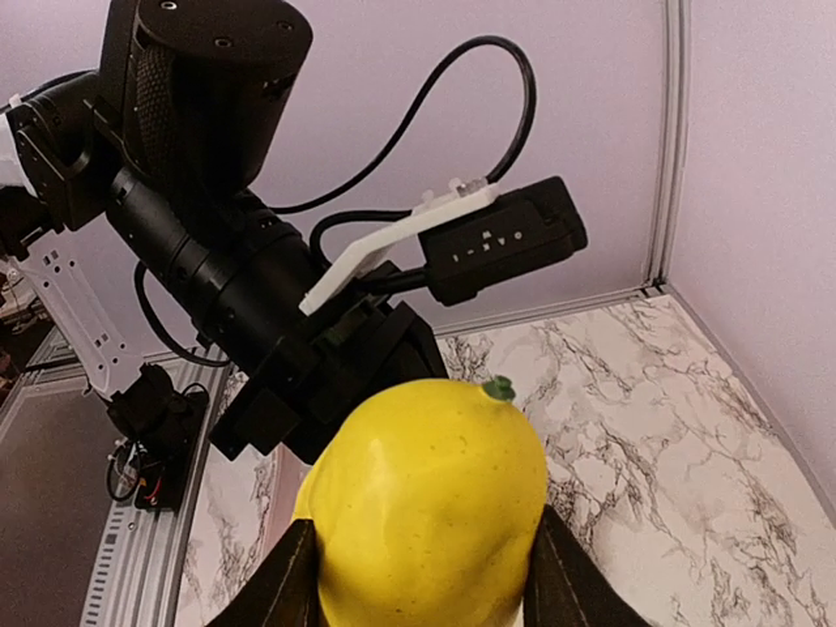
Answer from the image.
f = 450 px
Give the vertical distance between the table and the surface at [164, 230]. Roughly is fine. 370 mm.
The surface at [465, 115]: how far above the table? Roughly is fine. 284 mm.
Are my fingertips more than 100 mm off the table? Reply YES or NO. YES.
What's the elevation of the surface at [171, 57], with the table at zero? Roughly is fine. 430 mm.
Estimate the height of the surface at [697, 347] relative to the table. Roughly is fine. 0 mm.
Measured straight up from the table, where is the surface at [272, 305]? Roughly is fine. 339 mm.
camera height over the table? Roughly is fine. 424 mm.
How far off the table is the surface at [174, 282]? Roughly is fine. 350 mm.
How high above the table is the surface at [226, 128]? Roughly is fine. 403 mm.
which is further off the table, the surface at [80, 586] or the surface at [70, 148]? The surface at [70, 148].
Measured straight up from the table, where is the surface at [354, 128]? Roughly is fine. 292 mm.
